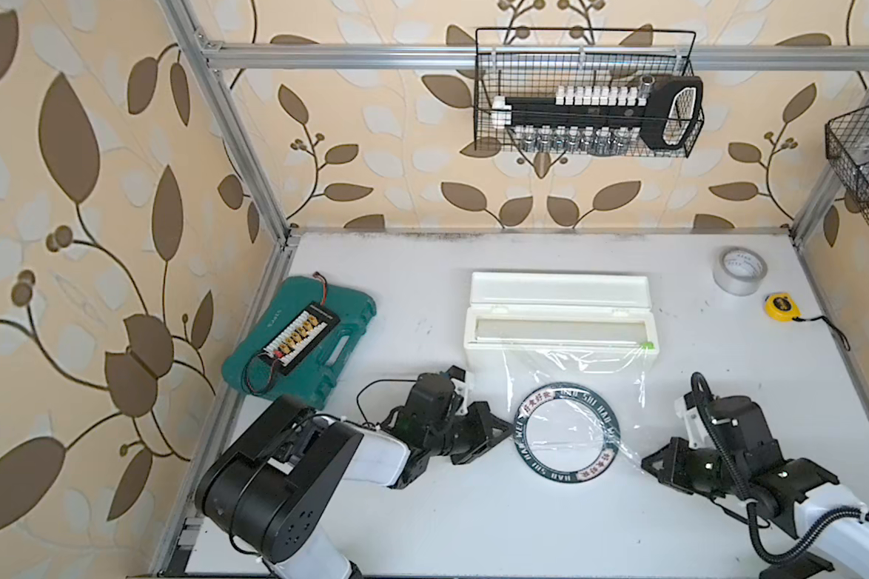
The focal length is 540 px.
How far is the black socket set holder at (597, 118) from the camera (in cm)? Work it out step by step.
Real span ≈ 10.4 cm
Edge pixels: (597, 86), (597, 151)
Apparent span = 151 − 86 = 65 px
Depth = focal length × real span / apparent span = 540 × 10.4 / 65 = 86.4 cm
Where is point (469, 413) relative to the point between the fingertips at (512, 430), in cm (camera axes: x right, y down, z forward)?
-6.7, -4.4, -6.7
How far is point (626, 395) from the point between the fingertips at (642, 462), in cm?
12.2
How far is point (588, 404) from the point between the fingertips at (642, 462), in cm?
13.9
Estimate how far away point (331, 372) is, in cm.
95.9
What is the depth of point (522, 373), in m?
0.933
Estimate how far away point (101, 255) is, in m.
0.740
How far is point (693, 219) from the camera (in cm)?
124.4
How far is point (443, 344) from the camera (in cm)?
103.2
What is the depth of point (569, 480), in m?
0.865
